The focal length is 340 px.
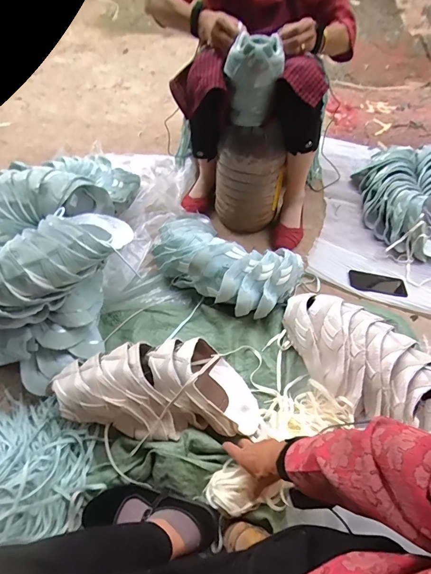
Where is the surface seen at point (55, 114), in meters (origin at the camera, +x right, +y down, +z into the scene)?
(-0.805, -0.872, 1.734)

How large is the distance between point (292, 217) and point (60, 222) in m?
0.748

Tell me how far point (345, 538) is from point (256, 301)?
52.5cm

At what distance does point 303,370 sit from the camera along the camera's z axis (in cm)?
77.8

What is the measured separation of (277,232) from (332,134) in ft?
2.934

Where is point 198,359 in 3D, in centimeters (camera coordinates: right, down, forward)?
(-4.0, 16.6, 78.4)

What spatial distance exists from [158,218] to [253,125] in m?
0.403

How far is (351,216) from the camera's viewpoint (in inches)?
48.01

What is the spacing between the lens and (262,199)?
1.046 m

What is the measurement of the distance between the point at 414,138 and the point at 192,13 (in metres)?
1.343

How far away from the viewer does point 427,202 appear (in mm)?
1116

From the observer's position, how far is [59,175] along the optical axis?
808mm

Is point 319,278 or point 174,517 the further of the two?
point 319,278

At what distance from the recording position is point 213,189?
1.153 m

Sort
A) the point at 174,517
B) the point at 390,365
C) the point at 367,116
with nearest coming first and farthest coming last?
1. the point at 174,517
2. the point at 390,365
3. the point at 367,116

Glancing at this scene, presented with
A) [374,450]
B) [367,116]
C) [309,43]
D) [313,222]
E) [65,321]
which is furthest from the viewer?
[367,116]

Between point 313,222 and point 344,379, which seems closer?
point 344,379

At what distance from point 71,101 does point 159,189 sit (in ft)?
3.614

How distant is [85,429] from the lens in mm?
703

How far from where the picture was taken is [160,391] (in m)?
0.692

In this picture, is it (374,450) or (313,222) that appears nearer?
(374,450)

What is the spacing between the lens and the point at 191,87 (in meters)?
0.871

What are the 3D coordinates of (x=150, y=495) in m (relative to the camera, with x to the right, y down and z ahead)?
(-0.124, 0.397, 0.656)
